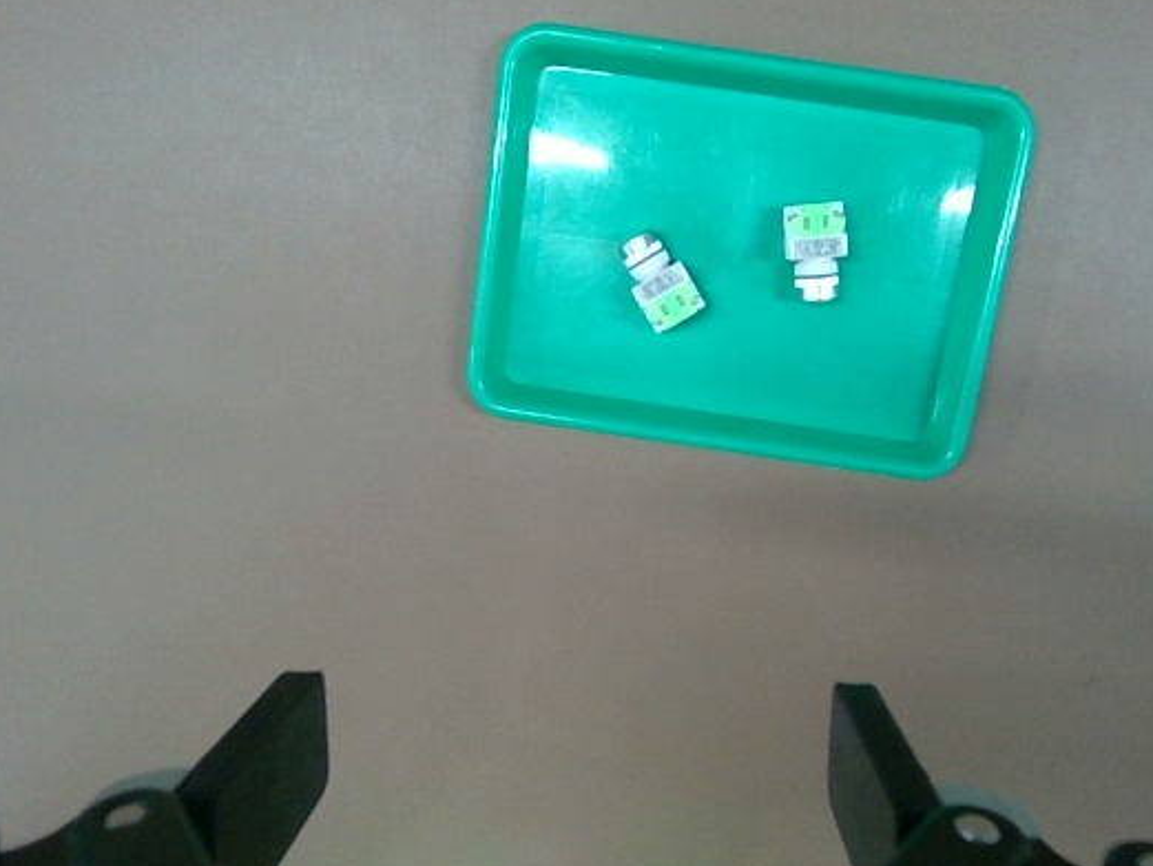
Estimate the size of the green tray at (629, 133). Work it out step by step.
True span ~ 33.4 cm
Opposite edges: (484, 214), (999, 289)
Span in pixels = sqrt((999 - 484)**2 + (289 - 214)**2) = 520 px
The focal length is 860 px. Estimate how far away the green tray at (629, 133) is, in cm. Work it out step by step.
Depth = focal length * true span / span in pixels = 860 * 33.4 / 520 = 55.2 cm
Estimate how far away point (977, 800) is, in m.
0.648
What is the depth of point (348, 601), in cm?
63.5
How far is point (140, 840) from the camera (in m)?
0.100
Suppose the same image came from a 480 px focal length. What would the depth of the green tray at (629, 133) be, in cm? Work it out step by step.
Depth = focal length * true span / span in pixels = 480 * 33.4 / 520 = 30.8 cm
